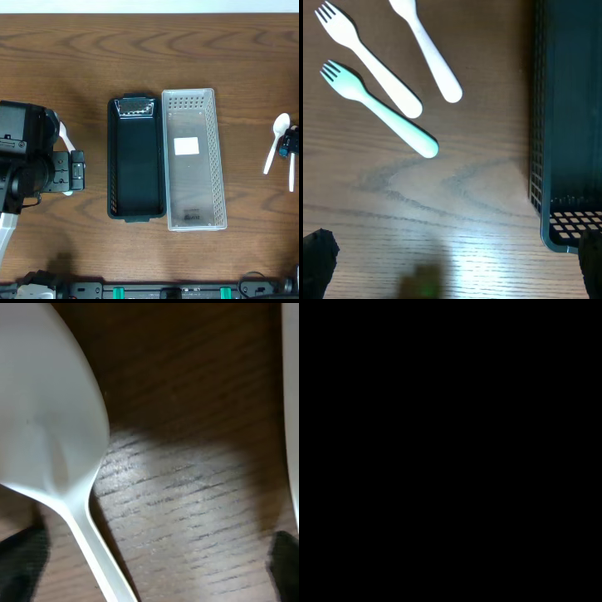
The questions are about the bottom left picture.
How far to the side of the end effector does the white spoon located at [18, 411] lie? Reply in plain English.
0.033 meters left, roughly.
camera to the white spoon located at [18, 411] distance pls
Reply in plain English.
Around 0.065 meters.
